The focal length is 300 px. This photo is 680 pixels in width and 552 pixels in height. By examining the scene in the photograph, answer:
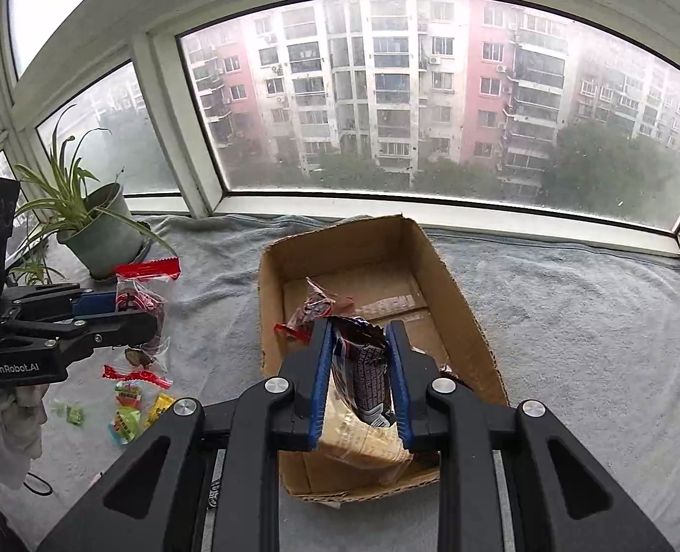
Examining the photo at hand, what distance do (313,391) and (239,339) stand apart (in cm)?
26.3

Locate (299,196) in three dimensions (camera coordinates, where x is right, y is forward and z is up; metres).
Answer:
(-0.062, 0.450, 0.122)

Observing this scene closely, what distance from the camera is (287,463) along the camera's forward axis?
0.623 feet

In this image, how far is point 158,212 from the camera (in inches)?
19.82

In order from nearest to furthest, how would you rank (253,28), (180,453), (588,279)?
1. (180,453)
2. (253,28)
3. (588,279)

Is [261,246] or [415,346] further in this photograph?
[261,246]

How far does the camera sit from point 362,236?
1.106 feet

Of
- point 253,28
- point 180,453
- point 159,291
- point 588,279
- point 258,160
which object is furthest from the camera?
point 258,160

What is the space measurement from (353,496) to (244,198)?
442 mm

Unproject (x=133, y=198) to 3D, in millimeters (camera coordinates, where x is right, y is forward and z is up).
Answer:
(-467, 545, 162)

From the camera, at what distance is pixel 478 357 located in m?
0.222

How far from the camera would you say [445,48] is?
0.791 feet

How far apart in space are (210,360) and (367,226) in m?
0.231

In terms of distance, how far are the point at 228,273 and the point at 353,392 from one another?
30.5 centimetres

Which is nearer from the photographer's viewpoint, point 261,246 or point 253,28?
point 253,28

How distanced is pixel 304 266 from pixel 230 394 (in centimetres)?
16.6

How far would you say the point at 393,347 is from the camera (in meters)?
0.103

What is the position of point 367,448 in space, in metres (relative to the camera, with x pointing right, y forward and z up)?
(0.017, 0.176, -0.115)

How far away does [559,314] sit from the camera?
10.90 inches

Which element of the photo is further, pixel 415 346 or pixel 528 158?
pixel 528 158

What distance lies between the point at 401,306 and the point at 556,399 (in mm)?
194

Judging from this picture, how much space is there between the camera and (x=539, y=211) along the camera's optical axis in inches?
14.13

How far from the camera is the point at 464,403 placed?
7.1 centimetres
